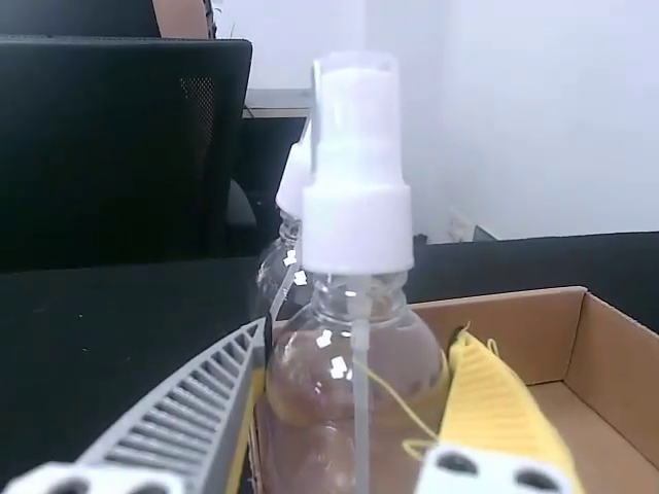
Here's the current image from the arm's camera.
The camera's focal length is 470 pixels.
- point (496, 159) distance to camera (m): 1.20
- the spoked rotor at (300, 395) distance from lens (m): no spoked rotor visible
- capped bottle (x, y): (345, 401)
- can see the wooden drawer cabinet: NO
